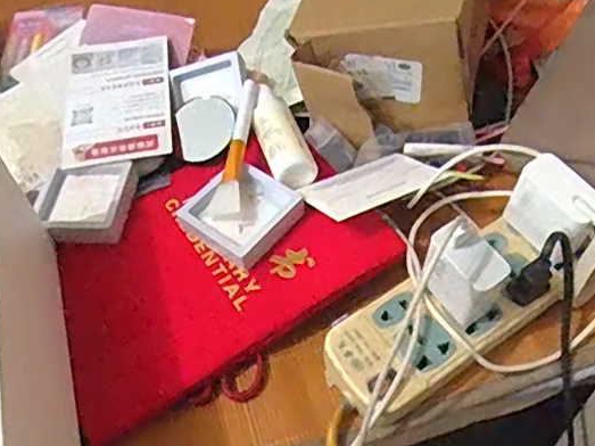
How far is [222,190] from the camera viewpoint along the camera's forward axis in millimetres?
496

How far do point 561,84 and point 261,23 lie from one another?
309 mm

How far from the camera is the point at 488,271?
40.5cm

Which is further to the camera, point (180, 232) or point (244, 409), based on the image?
point (180, 232)

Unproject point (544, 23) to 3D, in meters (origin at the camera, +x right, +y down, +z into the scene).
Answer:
(0.234, -0.189, 0.619)

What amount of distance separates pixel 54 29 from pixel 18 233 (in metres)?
0.293

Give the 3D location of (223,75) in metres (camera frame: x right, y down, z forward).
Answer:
(-0.063, -0.126, 0.561)

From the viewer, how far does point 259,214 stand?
49.0cm

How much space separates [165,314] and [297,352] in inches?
3.76

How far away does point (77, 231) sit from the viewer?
0.499 m

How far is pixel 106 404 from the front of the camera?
0.423 metres

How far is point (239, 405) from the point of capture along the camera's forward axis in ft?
1.450

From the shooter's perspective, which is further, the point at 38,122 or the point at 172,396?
the point at 38,122

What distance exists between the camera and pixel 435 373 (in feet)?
1.404

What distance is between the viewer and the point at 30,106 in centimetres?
56.1

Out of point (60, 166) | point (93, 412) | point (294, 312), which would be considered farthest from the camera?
point (60, 166)

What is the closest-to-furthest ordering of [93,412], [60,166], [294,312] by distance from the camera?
[93,412] → [294,312] → [60,166]

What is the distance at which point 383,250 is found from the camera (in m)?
0.474

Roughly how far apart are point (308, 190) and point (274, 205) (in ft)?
0.106

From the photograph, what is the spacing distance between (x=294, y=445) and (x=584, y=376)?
0.208 m

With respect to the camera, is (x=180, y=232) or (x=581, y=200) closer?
(x=581, y=200)

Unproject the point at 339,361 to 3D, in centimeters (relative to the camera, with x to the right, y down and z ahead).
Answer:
(2.8, 9.1, 43.1)

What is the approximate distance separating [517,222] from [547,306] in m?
0.064
